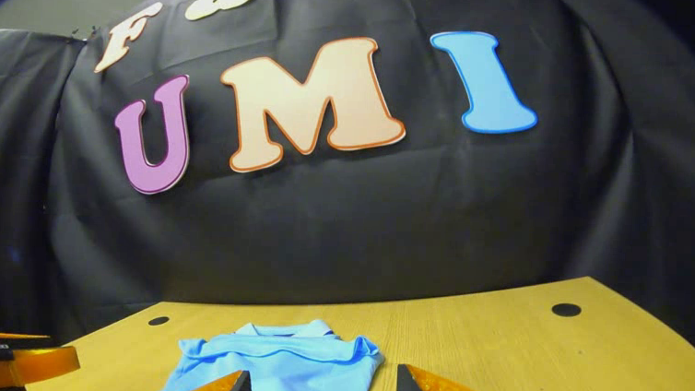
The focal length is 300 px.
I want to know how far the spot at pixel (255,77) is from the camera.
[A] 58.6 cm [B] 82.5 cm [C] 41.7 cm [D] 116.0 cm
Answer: [A] 58.6 cm
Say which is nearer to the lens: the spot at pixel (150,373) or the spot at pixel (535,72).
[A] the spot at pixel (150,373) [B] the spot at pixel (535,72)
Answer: [A] the spot at pixel (150,373)
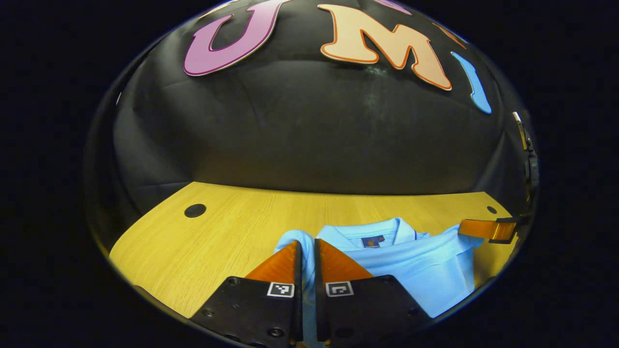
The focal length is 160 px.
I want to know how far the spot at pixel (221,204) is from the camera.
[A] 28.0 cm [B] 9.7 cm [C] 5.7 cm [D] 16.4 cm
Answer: [A] 28.0 cm
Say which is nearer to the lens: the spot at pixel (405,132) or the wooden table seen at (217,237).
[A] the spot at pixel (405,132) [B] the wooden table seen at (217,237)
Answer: [B] the wooden table seen at (217,237)
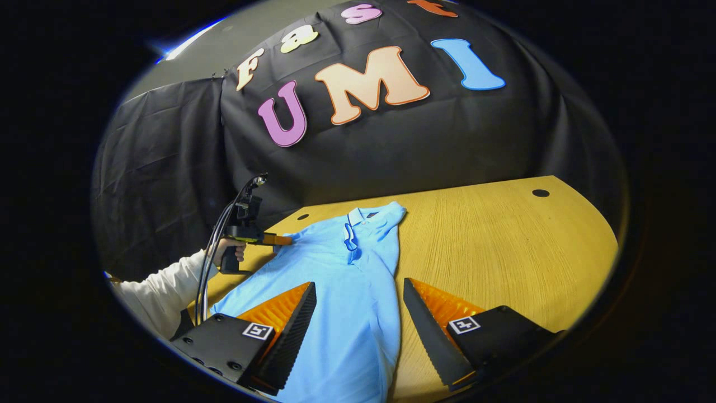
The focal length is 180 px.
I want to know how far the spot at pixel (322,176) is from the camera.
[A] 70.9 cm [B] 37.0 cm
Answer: [A] 70.9 cm
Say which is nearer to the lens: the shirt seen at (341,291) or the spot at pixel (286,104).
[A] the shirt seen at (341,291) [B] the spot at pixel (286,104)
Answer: [A] the shirt seen at (341,291)
